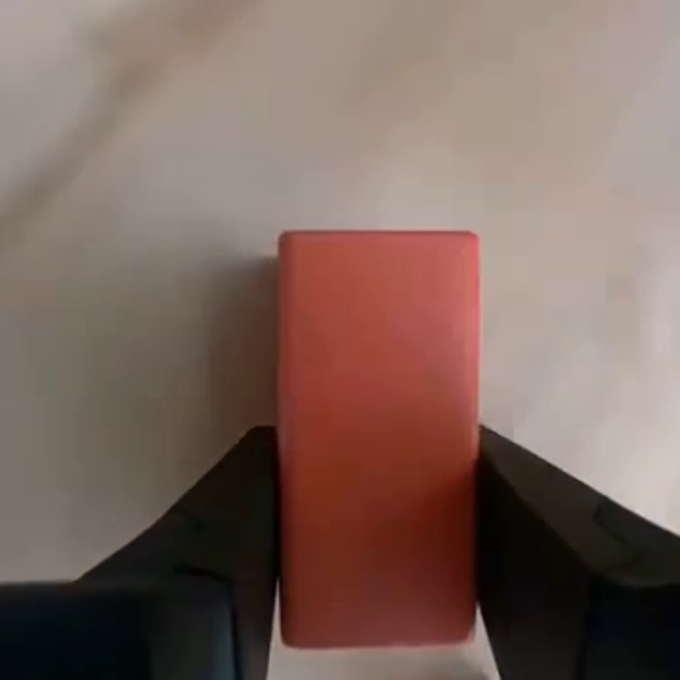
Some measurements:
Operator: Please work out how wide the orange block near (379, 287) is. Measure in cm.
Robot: 2.7 centimeters.
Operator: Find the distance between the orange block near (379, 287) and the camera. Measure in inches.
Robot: 3.3 inches.
